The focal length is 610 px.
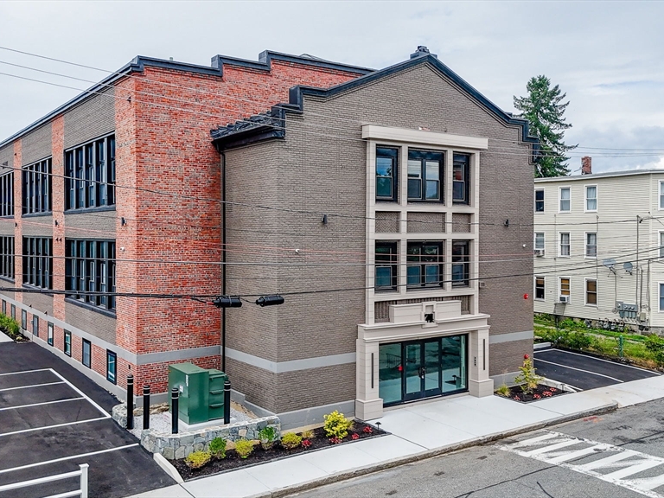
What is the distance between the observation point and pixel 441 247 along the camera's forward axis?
66.1 ft

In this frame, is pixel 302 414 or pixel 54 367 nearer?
pixel 302 414

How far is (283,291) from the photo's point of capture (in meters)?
16.9

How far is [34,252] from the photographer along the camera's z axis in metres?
29.6

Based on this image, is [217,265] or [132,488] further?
[217,265]

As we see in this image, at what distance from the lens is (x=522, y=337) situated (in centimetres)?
2230

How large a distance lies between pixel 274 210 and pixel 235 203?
2.16 metres

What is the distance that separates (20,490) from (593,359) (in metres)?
23.6

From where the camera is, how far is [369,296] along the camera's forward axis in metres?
18.2

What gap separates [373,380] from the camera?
18104 mm

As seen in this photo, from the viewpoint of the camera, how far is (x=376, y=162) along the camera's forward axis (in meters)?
18.7

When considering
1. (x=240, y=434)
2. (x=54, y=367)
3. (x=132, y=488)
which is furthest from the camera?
(x=54, y=367)

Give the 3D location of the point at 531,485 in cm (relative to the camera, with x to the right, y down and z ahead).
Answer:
(441, 524, 1362)

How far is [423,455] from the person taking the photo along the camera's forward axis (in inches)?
608

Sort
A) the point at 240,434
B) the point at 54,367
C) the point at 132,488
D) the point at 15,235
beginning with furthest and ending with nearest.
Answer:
the point at 15,235
the point at 54,367
the point at 240,434
the point at 132,488

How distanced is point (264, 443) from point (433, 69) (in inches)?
505

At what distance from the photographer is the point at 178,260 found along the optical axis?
1882 cm

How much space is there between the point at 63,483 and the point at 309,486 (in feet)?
17.7

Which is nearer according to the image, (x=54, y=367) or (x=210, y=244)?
(x=210, y=244)

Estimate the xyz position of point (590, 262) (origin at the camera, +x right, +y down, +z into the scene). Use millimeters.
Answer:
(14961, 773, 35721)

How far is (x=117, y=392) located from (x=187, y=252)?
5.21m

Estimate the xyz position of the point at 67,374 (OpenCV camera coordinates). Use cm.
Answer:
(-989, 470, 2268)

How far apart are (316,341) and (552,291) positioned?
25048 mm
